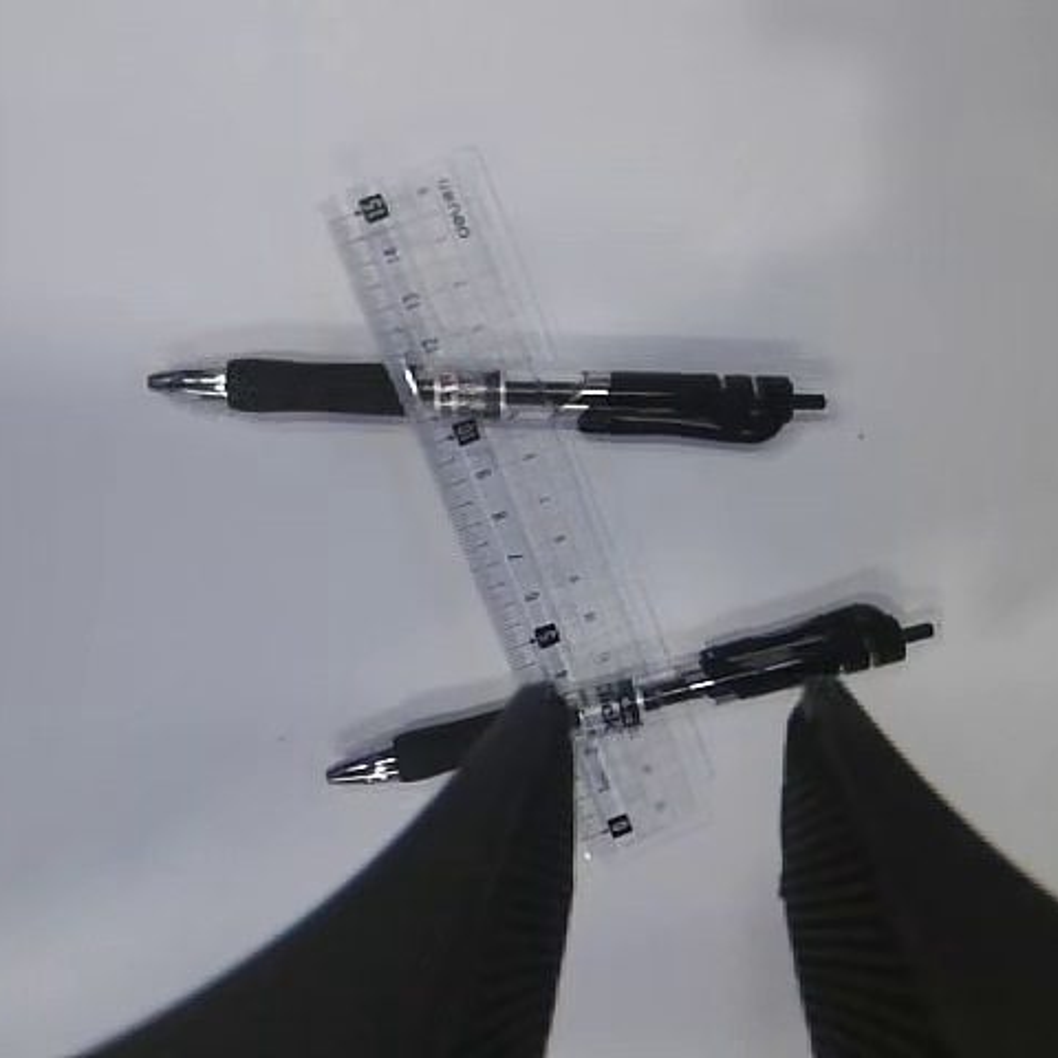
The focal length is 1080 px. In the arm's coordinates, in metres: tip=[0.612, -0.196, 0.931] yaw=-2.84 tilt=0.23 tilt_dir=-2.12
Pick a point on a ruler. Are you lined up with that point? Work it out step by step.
Ruler: at (516, 497)
Spot straight below the gripper: (561, 442)
Offset right in the picture ≈ -0.010 m
Offset up in the picture ≈ -0.013 m
Picture right, in the arm's axes = (cos(yaw), sin(yaw)) = (cos(-2.84), sin(-2.84)) = (-0.955, -0.297)
Picture up, in the arm's axes = (-sin(yaw), cos(yaw)) = (0.297, -0.955)
Move = offset right × picture right + offset up × picture up = -0.010 × (-0.955, -0.297) + (-0.013) × (0.297, -0.955) = (0.006, 0.015) m
Goal = tip + move = (0.612, -0.196) + (0.006, 0.015) = (0.618, -0.181) m
Distance to move = √(0.006² + 0.015²) = 0.016 m
Lined up (within 0.02 m)? 0.016 < 0.02, so yes
